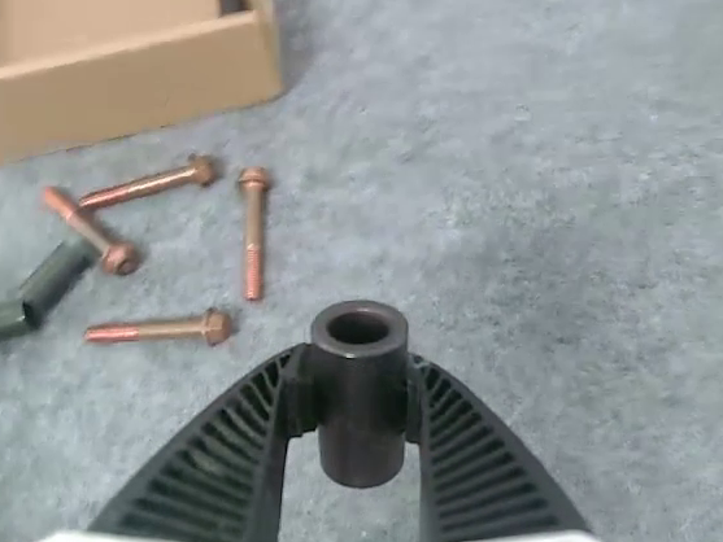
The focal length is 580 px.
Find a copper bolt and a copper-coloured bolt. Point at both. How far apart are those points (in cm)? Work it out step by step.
Copper bolt: pixel (120, 256), depth ≈ 30.9 cm
Copper-coloured bolt: pixel (200, 171), depth ≈ 32.6 cm
Offset across the image ≈ 6.0 cm
Depth offset = 32.6 − 30.9 = 1.7 cm
Total distance = √(offset across the image² + depth offset²) = √(6.0² + 1.7²) = 6.2 cm
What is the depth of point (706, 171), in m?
0.341
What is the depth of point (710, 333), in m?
0.312
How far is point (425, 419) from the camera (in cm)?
10.9
